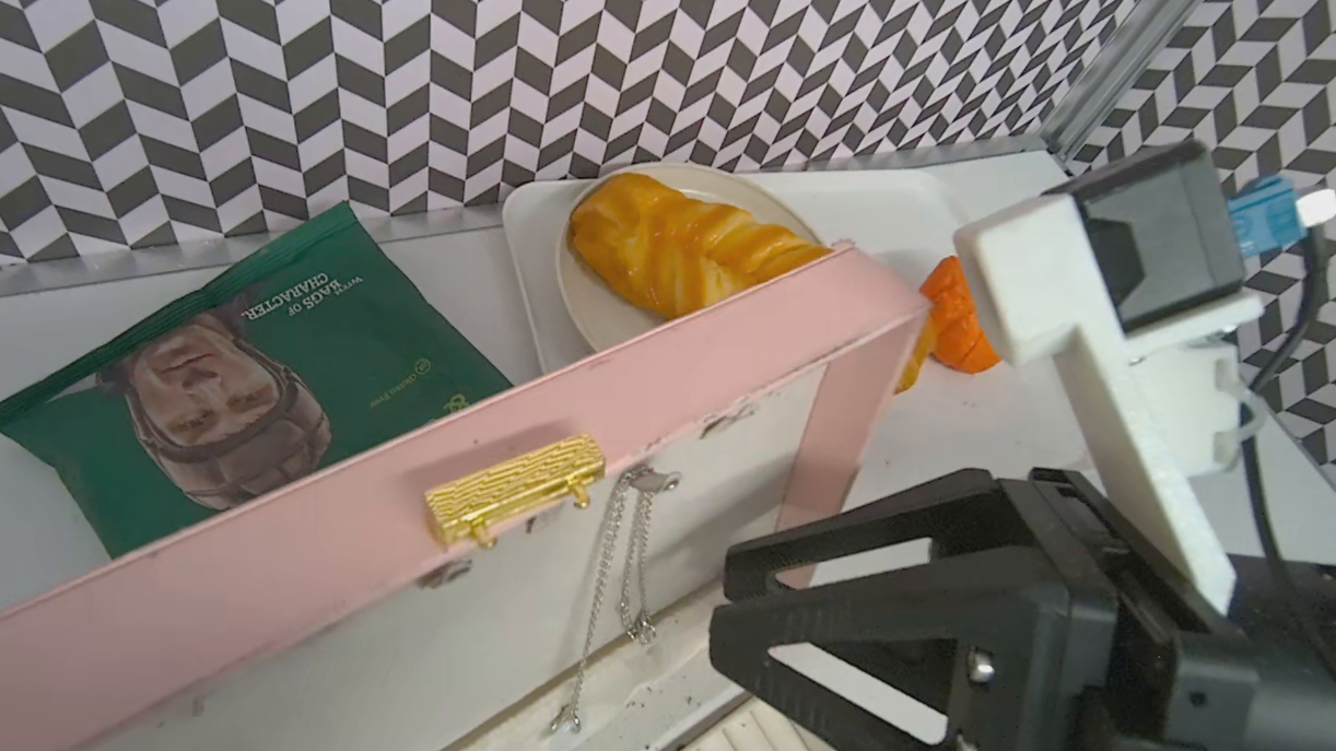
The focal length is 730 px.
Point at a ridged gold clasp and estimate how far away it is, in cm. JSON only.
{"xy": [514, 488], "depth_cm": 13.6}
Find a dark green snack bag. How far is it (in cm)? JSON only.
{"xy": [267, 361], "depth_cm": 39.3}
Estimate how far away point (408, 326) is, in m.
0.422
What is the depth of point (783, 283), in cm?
18.8
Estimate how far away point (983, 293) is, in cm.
15.7
